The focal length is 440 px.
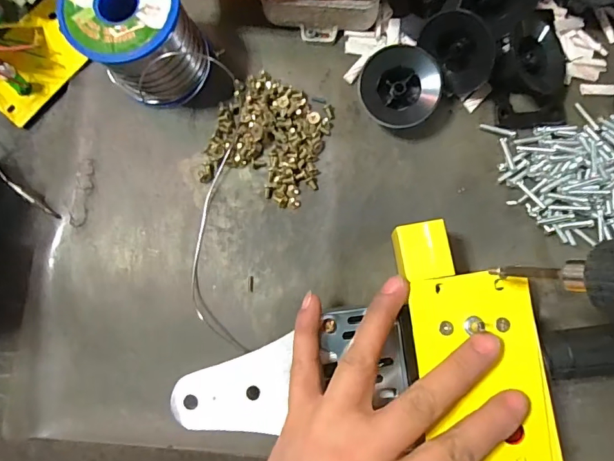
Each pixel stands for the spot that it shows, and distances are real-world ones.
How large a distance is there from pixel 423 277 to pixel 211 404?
5.43 inches

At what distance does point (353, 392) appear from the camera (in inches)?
8.31

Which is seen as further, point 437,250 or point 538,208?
point 538,208

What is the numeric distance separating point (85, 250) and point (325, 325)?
158mm

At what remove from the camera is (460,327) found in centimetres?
21.9

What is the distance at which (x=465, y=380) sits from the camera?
0.203 metres

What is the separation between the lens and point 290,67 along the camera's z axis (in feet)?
0.955

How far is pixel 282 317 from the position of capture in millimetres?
267

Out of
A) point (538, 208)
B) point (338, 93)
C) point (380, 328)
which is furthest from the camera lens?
point (338, 93)

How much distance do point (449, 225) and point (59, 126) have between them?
0.265 metres

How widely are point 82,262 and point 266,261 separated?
115 millimetres

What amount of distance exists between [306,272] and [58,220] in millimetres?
160

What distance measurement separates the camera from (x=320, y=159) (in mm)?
281

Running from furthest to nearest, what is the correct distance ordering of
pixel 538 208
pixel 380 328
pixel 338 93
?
pixel 338 93 > pixel 538 208 > pixel 380 328

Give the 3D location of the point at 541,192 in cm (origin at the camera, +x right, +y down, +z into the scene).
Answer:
(14.5, -2.4, 26.4)

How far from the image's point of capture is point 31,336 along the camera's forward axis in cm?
27.4

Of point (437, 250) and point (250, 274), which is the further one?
point (250, 274)

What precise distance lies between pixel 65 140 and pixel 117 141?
0.113 feet

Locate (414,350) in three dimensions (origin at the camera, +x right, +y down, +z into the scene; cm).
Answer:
(5.5, 6.1, 22.3)

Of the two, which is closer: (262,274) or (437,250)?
(437,250)

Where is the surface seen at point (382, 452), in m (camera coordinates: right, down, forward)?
(0.033, 0.098, 0.194)

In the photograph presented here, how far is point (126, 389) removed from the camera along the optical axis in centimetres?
27.1

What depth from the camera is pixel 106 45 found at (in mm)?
236
